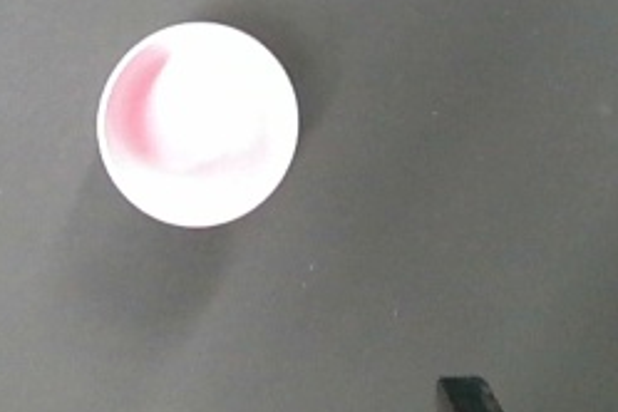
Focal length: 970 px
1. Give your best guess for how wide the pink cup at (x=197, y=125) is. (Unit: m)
roughly 0.076 meters
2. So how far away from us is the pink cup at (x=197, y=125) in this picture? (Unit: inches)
Approximately 15.8 inches.
